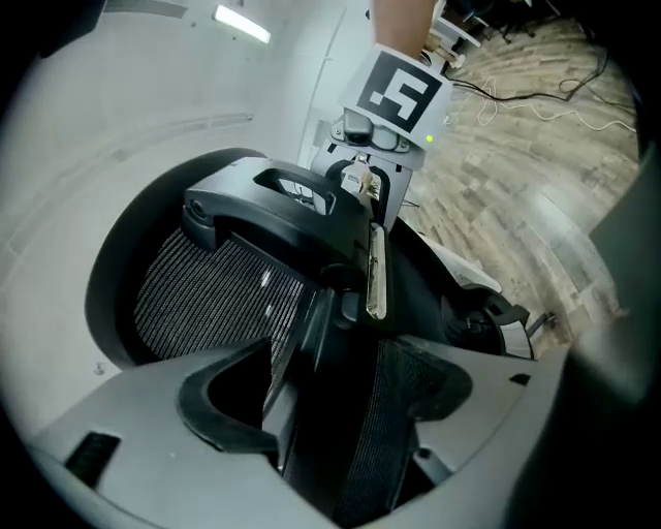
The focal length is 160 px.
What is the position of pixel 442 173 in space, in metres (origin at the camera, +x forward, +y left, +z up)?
(1.697, -1.535, 1.232)

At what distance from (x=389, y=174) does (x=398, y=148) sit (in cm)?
3.0

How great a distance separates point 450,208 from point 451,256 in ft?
3.947

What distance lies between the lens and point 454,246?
1284 mm

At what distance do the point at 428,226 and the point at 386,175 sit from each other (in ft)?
6.780

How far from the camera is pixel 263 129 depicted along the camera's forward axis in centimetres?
319.9

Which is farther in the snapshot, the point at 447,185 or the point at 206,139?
the point at 206,139

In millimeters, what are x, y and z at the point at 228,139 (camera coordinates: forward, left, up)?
(2910, 2571, 3102)

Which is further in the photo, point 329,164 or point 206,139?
point 206,139

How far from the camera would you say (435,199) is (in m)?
1.772

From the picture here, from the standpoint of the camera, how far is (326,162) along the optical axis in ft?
0.535

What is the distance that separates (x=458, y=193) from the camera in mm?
1372

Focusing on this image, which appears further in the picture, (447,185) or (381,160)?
(447,185)

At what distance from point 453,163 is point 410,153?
7.576ft

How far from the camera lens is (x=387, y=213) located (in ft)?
0.586

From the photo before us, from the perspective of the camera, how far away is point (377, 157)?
0.500ft

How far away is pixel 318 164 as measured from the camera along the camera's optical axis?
166 millimetres
